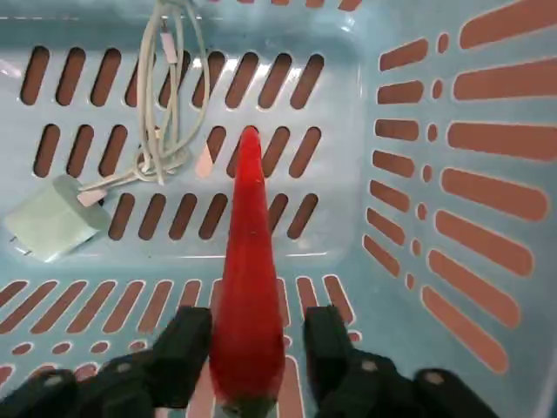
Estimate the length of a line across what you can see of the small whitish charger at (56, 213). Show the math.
True size ≈ 4.2 cm
Edge pixels: (42, 189), (75, 247)
Apparent size = √((75 - 42)² + (247 - 189)²) = 67 px
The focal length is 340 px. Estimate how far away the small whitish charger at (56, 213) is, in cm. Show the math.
Depth = focal length · true size / apparent size = 340 · 4.2 / 67 = 21.3 cm
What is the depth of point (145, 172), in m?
0.229
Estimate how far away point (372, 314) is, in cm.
20.1
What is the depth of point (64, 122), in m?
0.220
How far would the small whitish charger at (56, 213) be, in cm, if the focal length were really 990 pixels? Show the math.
Depth = focal length · true size / apparent size = 990 · 4.2 / 67 = 62.1 cm
